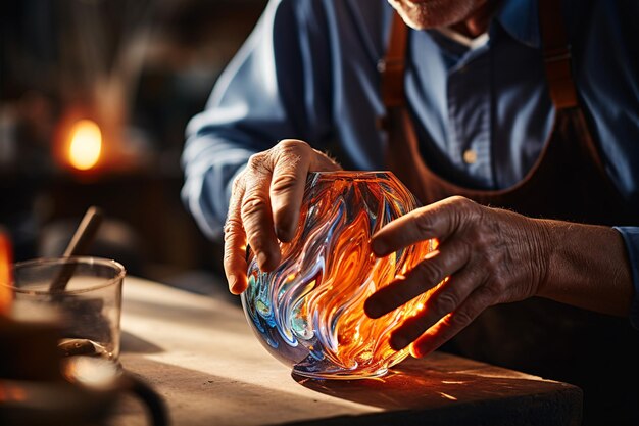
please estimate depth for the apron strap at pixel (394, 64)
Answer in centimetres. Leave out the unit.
132.0
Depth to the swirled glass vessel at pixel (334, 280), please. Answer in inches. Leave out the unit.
34.7
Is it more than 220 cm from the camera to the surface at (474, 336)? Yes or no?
No
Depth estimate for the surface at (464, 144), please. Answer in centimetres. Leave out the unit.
126.7
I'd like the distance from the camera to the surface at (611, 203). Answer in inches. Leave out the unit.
45.8
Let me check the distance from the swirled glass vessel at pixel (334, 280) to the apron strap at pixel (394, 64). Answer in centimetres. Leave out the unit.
50.0
